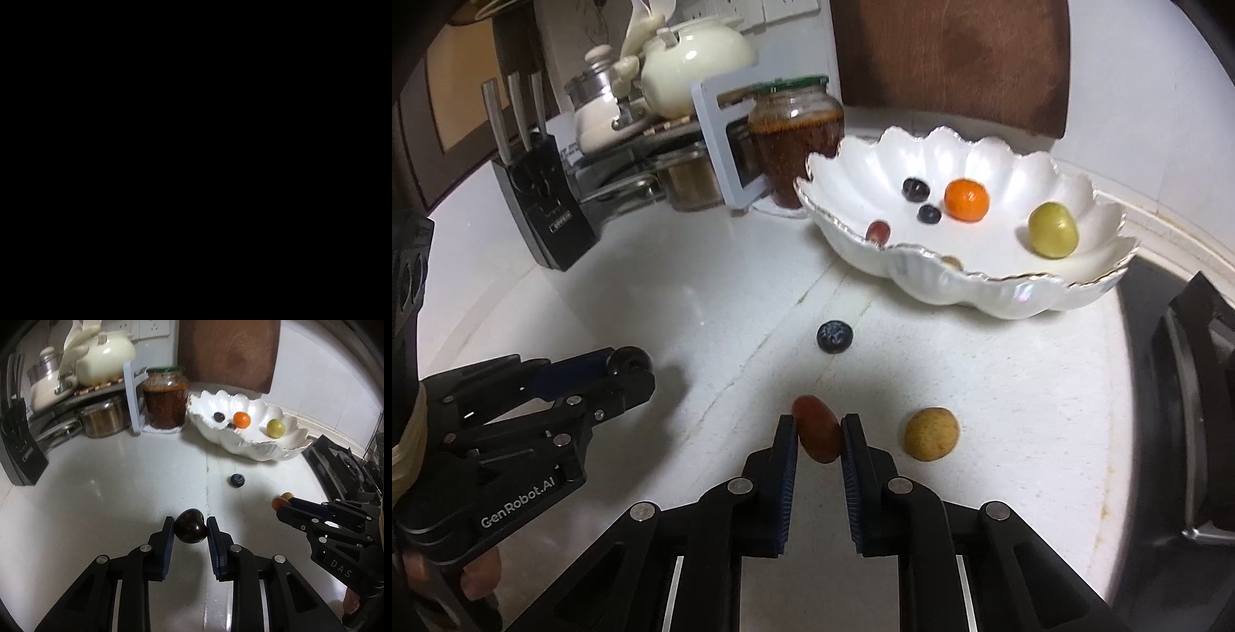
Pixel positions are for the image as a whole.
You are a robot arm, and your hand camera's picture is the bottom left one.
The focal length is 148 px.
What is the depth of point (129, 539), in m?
0.157
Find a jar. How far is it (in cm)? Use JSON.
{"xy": [165, 399], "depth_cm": 26.0}
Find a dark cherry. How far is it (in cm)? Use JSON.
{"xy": [190, 528], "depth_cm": 10.9}
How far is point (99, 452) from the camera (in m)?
0.269
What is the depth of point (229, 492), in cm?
21.0
